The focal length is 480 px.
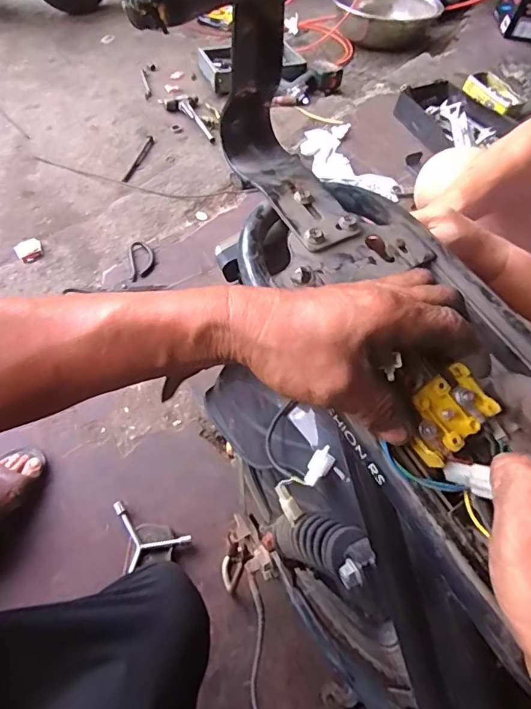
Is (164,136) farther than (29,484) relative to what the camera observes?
Yes

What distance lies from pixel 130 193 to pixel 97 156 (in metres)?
0.228

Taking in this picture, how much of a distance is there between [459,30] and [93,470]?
2097 millimetres

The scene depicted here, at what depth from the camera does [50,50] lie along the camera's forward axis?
1581mm

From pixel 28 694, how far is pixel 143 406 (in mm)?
472

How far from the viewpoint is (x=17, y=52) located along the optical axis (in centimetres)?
154.6

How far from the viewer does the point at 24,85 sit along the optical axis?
147.7 cm

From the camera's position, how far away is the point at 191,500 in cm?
79.8

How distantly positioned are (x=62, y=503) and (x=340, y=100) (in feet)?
4.588

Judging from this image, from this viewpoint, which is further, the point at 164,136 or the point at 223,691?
the point at 164,136

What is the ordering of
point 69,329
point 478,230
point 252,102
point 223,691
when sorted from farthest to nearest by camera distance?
point 223,691 > point 478,230 > point 252,102 > point 69,329

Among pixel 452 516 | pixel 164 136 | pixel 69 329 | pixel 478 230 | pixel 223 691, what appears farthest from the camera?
pixel 164 136

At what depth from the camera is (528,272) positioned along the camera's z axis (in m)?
0.440

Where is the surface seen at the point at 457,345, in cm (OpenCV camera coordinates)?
(9.9, -0.8, 26.4)

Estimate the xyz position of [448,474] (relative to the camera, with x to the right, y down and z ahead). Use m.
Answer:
(0.097, 0.061, 0.282)

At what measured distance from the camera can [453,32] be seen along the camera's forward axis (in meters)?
1.823

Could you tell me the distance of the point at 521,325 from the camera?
1.138 ft

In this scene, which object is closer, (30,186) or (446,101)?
(30,186)

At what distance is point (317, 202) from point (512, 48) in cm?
194.1

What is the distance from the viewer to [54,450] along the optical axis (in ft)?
2.624

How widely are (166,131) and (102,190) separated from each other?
0.319m

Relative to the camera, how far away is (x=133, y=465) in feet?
2.664

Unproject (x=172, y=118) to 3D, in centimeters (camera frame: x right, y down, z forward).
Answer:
(-29.8, -74.8, 139.6)
